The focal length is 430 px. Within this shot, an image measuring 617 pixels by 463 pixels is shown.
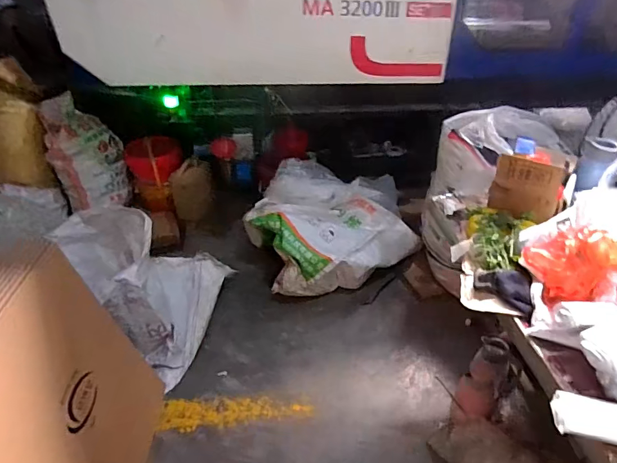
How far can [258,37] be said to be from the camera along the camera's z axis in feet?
6.870

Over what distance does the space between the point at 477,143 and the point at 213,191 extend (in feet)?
5.370

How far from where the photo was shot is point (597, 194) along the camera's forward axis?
1107mm

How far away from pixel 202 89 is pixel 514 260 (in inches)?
76.06

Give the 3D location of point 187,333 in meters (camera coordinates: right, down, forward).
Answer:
(-0.525, 0.450, 1.930)

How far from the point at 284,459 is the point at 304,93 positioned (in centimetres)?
198.9

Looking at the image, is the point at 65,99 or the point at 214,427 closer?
the point at 214,427

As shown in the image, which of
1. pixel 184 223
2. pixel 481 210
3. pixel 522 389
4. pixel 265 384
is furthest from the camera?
pixel 184 223

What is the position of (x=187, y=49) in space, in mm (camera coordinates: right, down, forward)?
(-591, -894, 2163)

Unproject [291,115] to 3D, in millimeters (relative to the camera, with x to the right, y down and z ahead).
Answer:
(-101, -723, 2687)

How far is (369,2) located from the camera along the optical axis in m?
1.915

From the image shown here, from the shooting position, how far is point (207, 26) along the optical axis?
2.074m

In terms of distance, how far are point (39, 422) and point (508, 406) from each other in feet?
4.939

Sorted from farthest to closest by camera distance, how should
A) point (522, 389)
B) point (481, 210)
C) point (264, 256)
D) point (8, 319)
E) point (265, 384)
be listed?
point (264, 256) → point (265, 384) → point (522, 389) → point (481, 210) → point (8, 319)

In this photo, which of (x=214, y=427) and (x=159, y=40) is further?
(x=159, y=40)

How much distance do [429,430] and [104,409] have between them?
1108mm

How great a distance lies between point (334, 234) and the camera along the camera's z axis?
2.083m

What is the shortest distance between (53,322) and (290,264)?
99.4 centimetres

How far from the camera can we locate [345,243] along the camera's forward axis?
2095mm

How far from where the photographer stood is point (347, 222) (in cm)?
224.6

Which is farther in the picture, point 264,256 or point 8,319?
point 264,256

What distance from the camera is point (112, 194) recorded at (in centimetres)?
274.1

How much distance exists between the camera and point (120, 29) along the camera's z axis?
2040 mm
